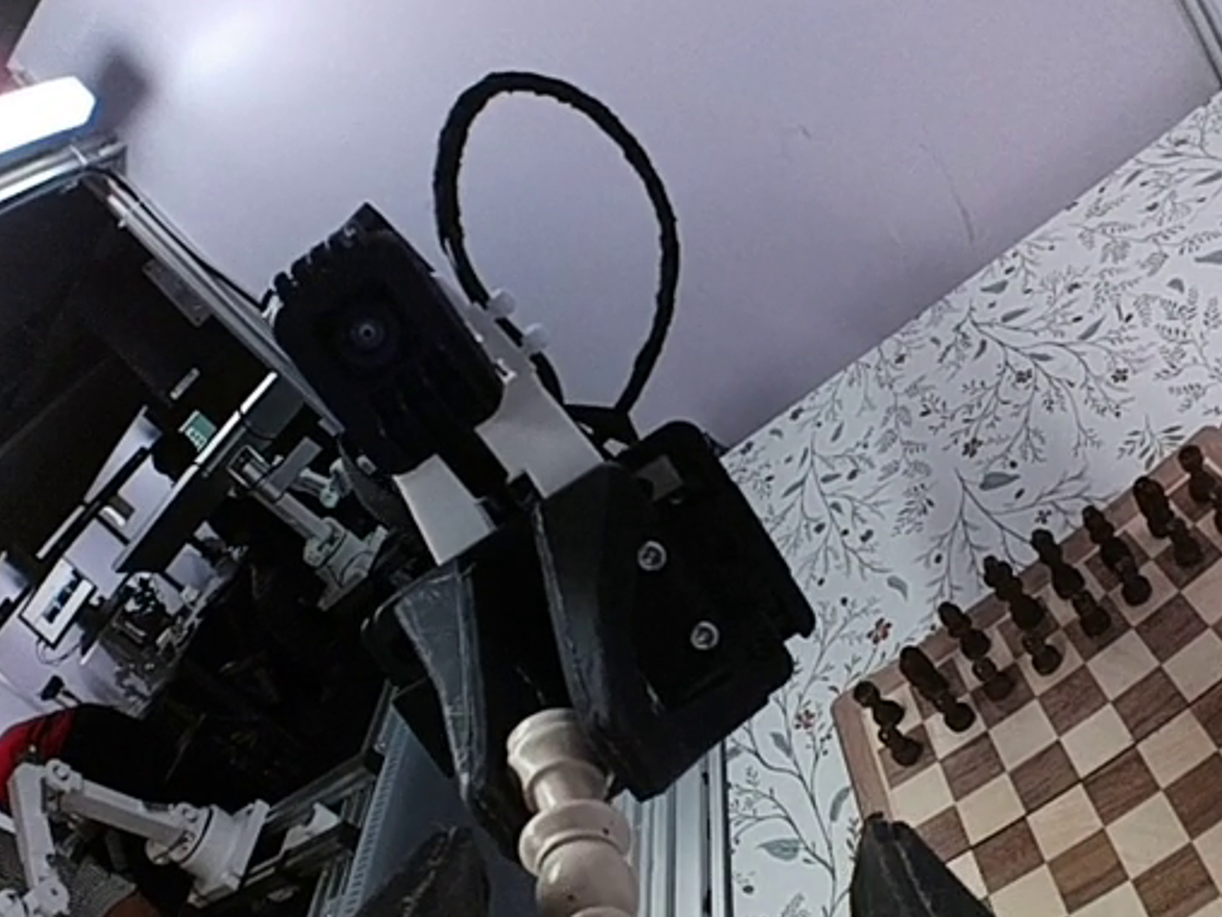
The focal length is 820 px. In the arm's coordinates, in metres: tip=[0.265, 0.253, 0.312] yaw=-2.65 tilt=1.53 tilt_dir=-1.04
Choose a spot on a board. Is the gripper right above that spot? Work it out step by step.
Board: pixel (1191, 802)
Going straight down, the gripper lands at: (663, 866)
Gap right in the image ≈ 0.063 m
Gap up in the image ≈ 0.111 m
Image right, in the arm's axes = (cos(yaw), sin(yaw)) = (cos(-2.65), sin(-2.65)) = (-0.882, -0.472)
Image up, in the arm's axes = (-sin(yaw), cos(yaw)) = (0.472, -0.882)
Move = gap right × image right + gap up × image up = 0.063 × (-0.882, -0.472) + 0.111 × (0.472, -0.882) = (-0.003, -0.128) m
Target = tip + move = (0.265, 0.253) + (-0.003, -0.128) = (0.262, 0.125) m
Length of the move = √((-0.003)² + (-0.128)²) = 0.128 m
Lined up (within 0.02 m)? 0.128 ≥ 0.02, so no
